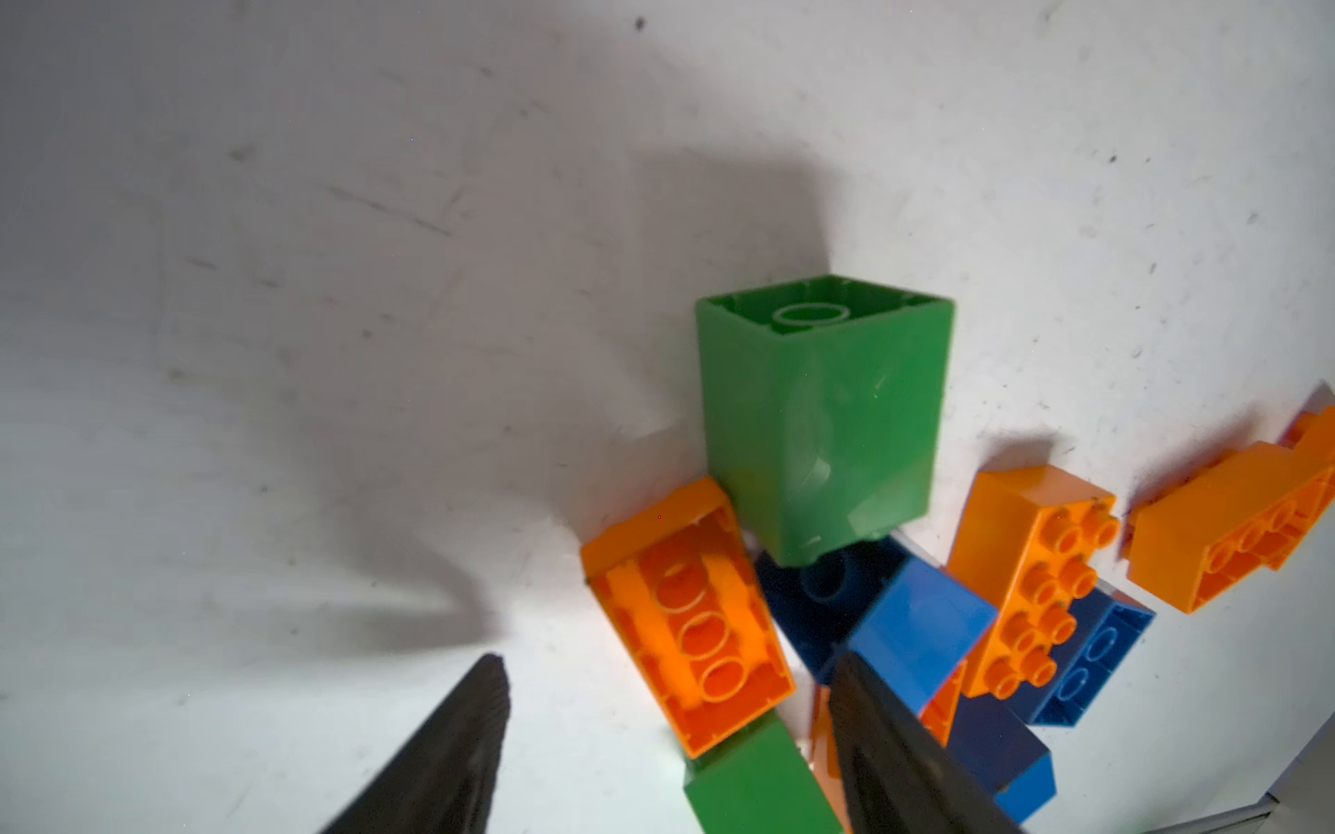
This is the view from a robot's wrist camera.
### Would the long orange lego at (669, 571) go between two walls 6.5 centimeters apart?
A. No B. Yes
B

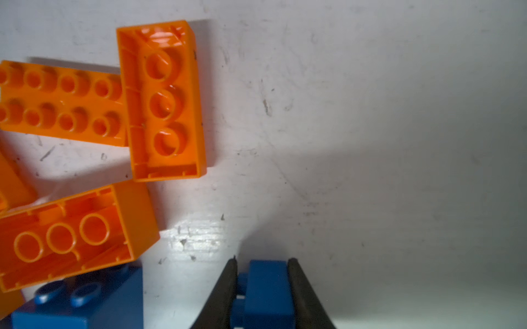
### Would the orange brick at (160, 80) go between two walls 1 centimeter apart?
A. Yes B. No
B

